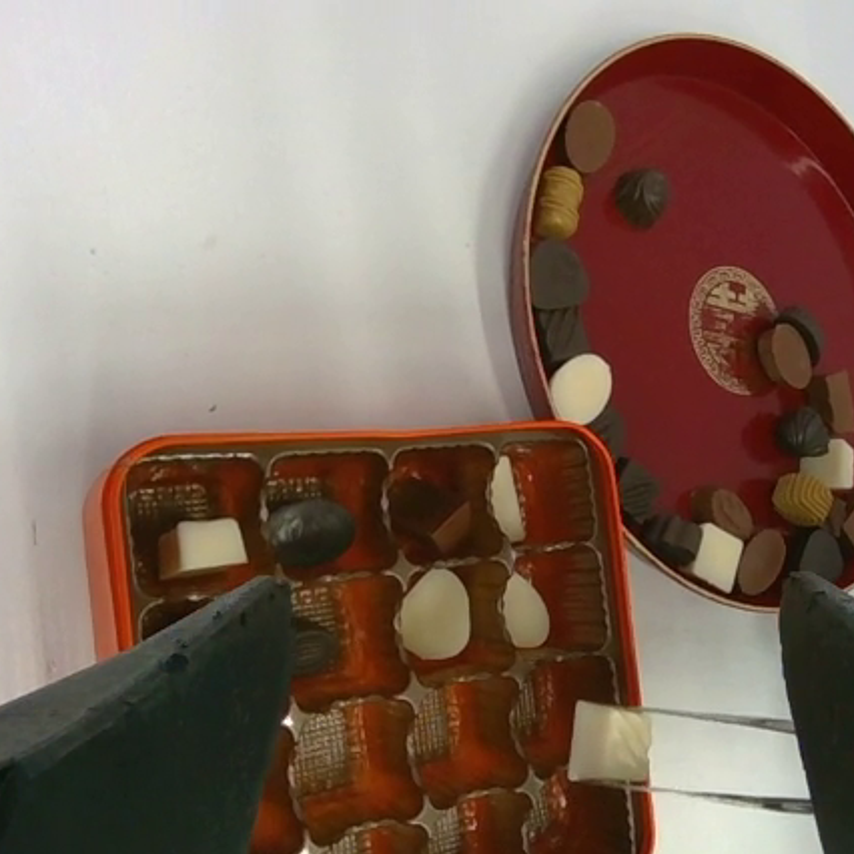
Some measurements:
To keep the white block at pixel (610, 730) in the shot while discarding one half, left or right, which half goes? left
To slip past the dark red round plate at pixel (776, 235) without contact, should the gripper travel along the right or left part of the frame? left
